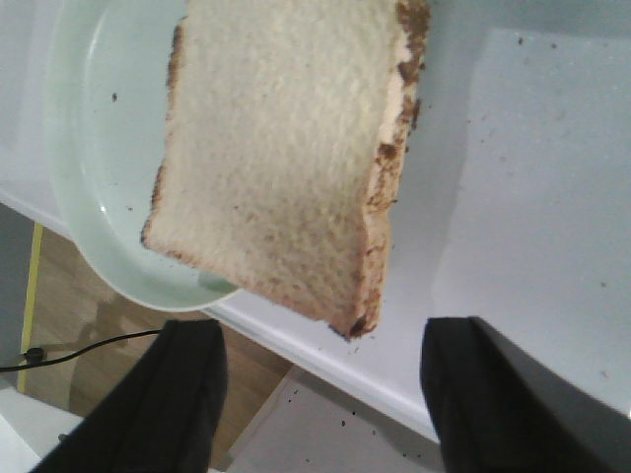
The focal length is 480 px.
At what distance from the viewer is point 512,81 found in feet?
0.551

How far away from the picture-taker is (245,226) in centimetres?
17.8

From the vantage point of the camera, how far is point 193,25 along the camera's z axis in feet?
0.625

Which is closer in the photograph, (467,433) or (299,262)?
(467,433)

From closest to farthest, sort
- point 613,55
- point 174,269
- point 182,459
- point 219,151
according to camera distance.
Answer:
point 182,459
point 613,55
point 219,151
point 174,269

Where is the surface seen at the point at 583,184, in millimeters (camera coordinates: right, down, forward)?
(87, -13, 158)

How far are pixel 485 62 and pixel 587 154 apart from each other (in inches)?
1.83

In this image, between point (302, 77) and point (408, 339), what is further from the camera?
point (408, 339)

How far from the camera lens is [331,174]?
0.159 meters

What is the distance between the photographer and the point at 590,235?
0.158 m

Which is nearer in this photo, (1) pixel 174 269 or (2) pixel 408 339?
(2) pixel 408 339

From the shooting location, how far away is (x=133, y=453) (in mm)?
74

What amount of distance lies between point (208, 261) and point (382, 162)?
0.264 feet

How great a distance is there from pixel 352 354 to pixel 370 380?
13 mm

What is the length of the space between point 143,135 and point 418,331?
0.569 ft

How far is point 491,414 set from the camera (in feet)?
0.266

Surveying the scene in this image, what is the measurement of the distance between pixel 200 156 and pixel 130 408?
12.3cm

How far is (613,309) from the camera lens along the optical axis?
155 millimetres

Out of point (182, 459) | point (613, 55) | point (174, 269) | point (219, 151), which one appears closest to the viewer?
point (182, 459)

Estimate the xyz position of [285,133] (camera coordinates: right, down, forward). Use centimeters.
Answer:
(-0.9, -3.2, 16.8)

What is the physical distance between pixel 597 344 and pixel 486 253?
4.4 centimetres

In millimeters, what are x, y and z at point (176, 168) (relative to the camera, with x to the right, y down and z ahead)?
(-56, -23, 199)

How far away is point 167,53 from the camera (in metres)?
0.247
